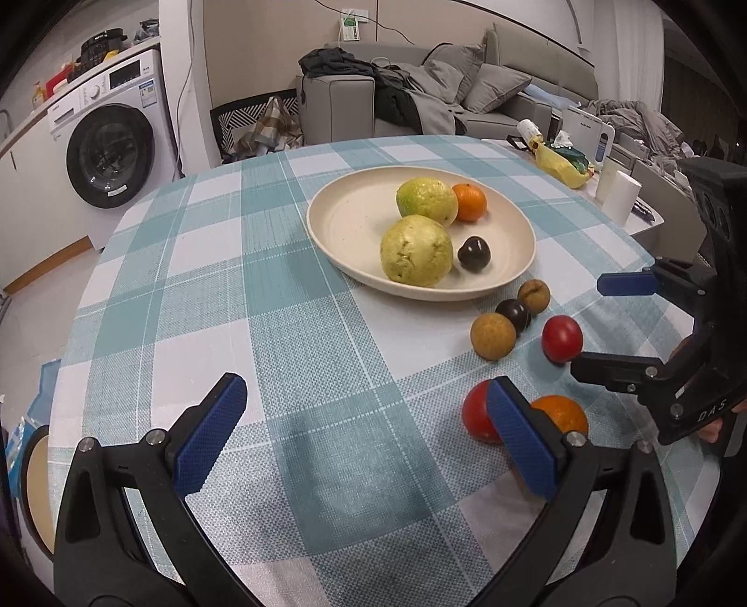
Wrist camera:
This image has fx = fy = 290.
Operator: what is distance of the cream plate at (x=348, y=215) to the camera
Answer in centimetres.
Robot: 26.2cm
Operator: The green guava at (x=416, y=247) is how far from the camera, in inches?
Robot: 6.5in
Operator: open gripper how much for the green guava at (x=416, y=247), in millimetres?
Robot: 46mm
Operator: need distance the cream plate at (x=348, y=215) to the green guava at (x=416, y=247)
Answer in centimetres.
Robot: 11.5cm
